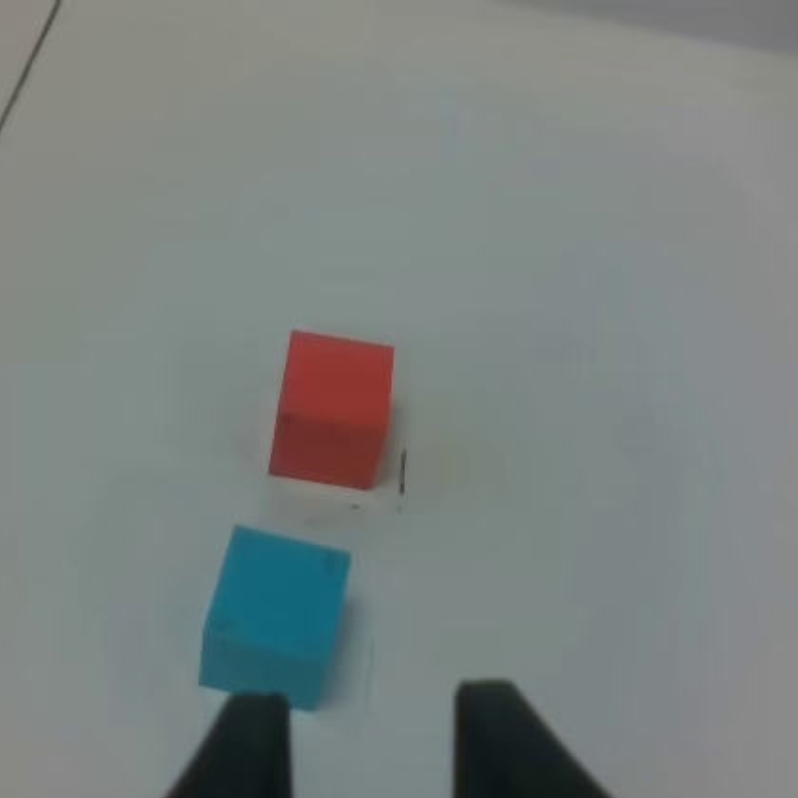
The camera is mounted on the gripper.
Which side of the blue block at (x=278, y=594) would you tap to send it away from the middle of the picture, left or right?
right
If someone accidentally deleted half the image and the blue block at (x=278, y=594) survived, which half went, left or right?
right
